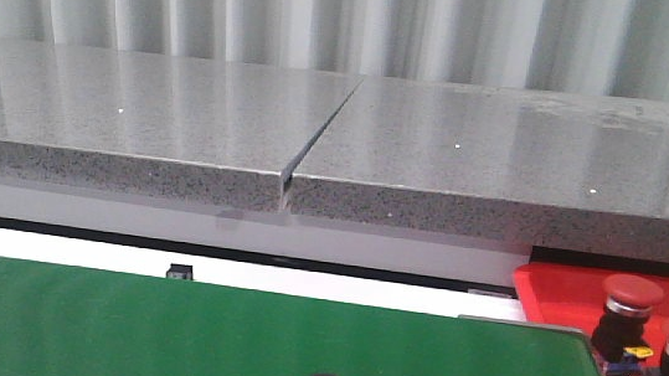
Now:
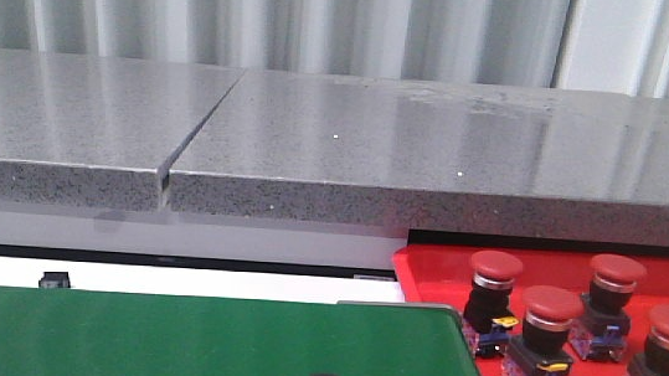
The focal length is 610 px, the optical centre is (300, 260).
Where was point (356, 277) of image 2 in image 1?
[471, 291]
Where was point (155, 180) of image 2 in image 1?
[278, 182]
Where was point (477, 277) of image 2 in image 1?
[610, 302]
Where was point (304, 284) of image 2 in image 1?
[417, 295]
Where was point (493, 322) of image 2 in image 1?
[625, 351]
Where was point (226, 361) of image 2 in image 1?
[346, 365]
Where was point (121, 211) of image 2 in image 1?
[243, 211]
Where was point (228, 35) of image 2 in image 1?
[350, 42]
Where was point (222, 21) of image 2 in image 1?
[344, 28]
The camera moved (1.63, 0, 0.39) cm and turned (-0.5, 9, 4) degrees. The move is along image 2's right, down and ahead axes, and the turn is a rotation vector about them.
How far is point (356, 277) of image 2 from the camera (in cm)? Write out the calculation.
Same point in image 1: (471, 291)
Lens distortion: small
Without the rotation = (471, 291) rotated by (0.5, -9, -4) degrees = (373, 276)
Shift in x = 373 - 356 = 17 px
Pixels from centre = 373 - 300 = 73 px
Depth = (focal length × move right - pixels from centre × move ahead) / shift = (610 × 1.63 - 73 × 0.39) / 17 = (994.3 - 28.47) / 17 = 965.83 / 17 = 56.8 cm
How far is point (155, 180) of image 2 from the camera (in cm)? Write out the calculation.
Same point in image 1: (278, 182)
Lens distortion: small
Without the rotation = (278, 182) rotated by (0.5, -9, -4) degrees = (175, 180)
Shift in x = 175 - 155 = 20 px
Pixels from centre = 175 - 300 = -125 px
Depth = (focal length × move right - pixels from centre × move ahead) / shift = (610 × 1.63 - (-125) × 0.39) / 20 = (994.3 - (-48.75)) / 20 = 1043.05 / 20 = 52.2 cm
